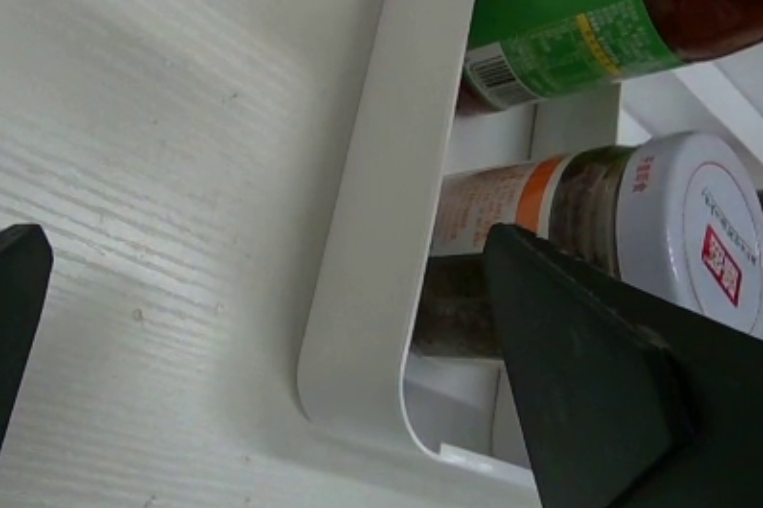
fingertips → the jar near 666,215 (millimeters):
94
